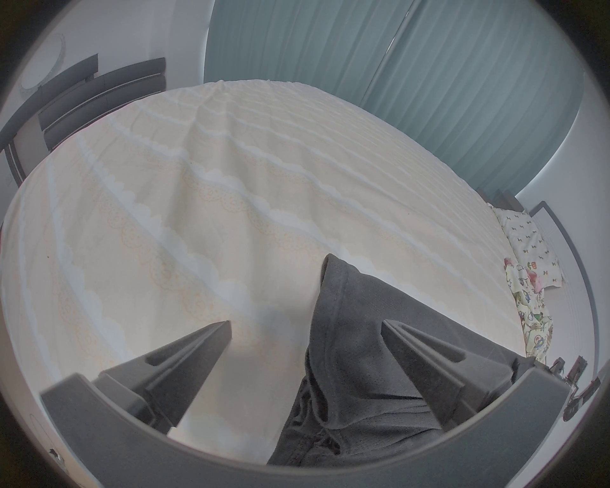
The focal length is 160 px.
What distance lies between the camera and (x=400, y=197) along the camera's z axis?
0.241 m

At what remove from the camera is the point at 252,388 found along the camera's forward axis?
70 millimetres

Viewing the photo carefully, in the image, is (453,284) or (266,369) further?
(453,284)

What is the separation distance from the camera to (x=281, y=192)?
15.8 centimetres

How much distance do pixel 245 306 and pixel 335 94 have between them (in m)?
1.530

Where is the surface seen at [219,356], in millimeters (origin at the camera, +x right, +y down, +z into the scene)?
(-46, 61, 73)

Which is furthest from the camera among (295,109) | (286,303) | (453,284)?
(295,109)

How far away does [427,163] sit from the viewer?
52.3cm

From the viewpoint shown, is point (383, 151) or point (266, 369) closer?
point (266, 369)

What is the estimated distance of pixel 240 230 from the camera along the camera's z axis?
0.121 metres

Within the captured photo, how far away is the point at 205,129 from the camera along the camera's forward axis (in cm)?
18.6

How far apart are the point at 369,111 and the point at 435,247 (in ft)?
4.426

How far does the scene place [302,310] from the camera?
0.339 feet

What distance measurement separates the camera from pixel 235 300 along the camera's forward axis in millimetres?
94

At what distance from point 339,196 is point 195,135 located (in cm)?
20.7

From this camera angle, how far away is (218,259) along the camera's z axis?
10.4cm

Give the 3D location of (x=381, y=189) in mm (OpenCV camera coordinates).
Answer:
(119, -85, 233)

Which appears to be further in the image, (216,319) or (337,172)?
(337,172)

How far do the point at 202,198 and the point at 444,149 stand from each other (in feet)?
5.384

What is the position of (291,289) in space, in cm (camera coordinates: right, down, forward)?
(-0.9, 3.0, 10.9)

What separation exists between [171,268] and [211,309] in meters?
0.039

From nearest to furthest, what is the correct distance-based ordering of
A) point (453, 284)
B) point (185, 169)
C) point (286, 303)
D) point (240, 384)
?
point (240, 384) → point (286, 303) → point (185, 169) → point (453, 284)

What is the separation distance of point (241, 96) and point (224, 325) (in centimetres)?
50.7
